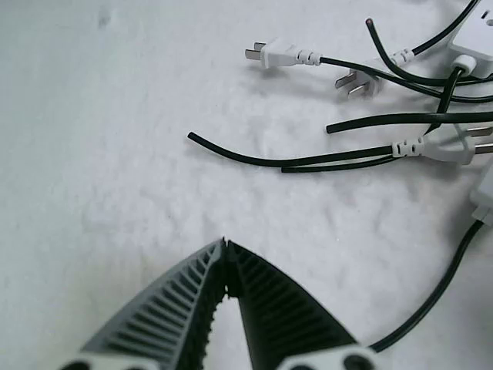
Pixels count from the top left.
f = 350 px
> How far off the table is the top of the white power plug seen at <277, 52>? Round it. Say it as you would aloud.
Two centimetres
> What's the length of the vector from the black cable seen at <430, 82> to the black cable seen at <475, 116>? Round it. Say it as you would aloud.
Four centimetres
